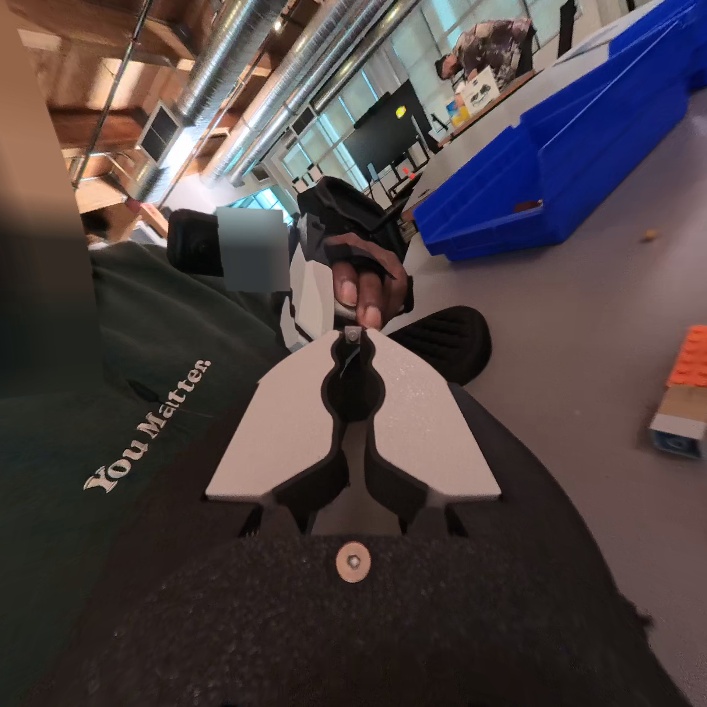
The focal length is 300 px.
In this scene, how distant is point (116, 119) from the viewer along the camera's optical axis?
363.4 cm

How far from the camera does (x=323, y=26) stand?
165.52 inches

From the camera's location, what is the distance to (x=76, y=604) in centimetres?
16.7

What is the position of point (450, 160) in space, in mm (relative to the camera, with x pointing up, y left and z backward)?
(654, -330, -1006)

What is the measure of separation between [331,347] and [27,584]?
22.0 centimetres

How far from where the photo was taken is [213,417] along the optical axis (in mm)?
262

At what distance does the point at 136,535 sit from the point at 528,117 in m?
0.717

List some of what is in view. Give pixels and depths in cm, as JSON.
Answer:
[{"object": "small grey square brick", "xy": [352, 336], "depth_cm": 13.1}]

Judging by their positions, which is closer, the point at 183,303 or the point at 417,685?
the point at 417,685

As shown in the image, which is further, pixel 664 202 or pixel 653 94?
pixel 653 94

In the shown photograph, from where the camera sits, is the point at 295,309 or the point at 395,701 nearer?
the point at 395,701

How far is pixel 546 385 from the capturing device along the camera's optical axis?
0.684 ft

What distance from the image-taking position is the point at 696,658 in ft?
0.320

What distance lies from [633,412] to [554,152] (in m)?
0.260

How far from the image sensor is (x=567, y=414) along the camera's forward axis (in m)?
0.184

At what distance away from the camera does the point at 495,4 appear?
15.974 feet

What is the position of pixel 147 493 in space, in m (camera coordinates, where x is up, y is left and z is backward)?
(-0.030, 0.045, -0.064)

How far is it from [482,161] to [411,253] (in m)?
0.217
